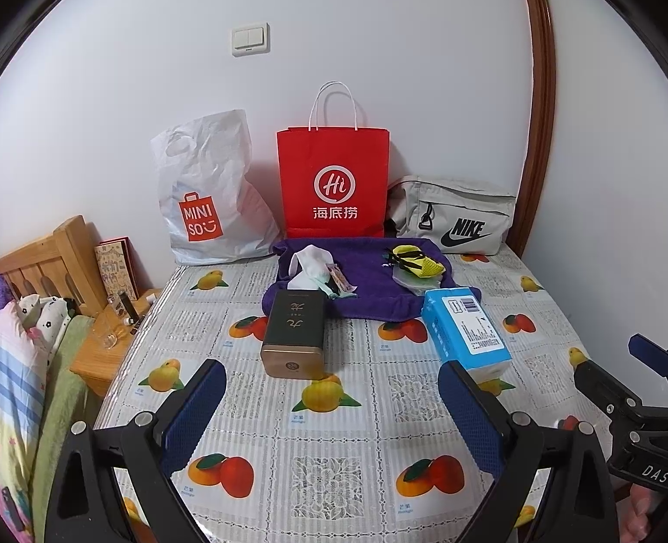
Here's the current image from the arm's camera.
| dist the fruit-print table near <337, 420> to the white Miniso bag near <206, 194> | 43.7 cm. |
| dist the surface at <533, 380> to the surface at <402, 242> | 40.2 cm. |
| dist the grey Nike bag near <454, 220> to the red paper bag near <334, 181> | 28.8 cm. |
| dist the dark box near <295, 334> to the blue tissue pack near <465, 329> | 23.6 cm. |
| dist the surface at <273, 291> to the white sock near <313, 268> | 8.0 cm. |
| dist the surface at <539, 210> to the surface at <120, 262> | 134.8 cm. |
